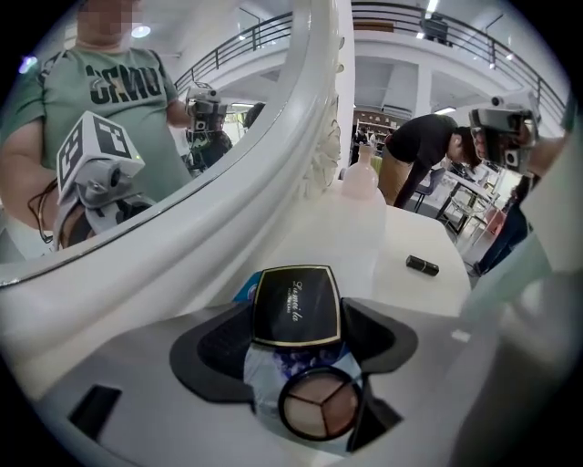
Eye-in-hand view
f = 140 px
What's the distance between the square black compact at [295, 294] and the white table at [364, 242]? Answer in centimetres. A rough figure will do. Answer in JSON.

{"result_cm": 13}

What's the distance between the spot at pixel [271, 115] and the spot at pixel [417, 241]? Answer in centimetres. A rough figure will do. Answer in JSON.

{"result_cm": 42}

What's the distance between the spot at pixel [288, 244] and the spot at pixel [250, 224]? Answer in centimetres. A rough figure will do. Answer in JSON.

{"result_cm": 10}

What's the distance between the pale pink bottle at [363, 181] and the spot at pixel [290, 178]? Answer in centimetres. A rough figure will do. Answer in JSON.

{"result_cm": 21}

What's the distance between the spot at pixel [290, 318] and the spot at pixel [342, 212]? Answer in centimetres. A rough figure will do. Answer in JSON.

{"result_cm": 20}

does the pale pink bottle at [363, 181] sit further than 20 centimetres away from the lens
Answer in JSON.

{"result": true}

